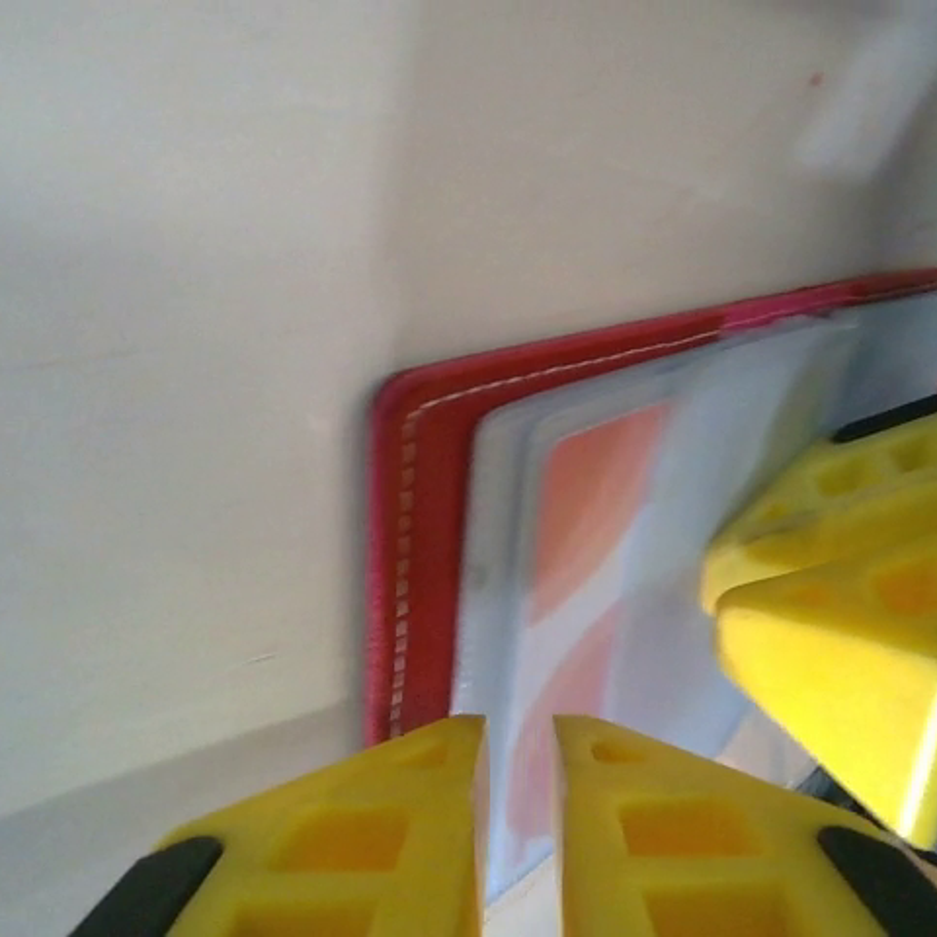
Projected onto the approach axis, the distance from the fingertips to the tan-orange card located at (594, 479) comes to 2.7 cm.
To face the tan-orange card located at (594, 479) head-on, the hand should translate 1.0 cm to the right and 2.4 cm up.
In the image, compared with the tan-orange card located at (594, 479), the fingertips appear lower.
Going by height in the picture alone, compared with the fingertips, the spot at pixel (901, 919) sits lower.
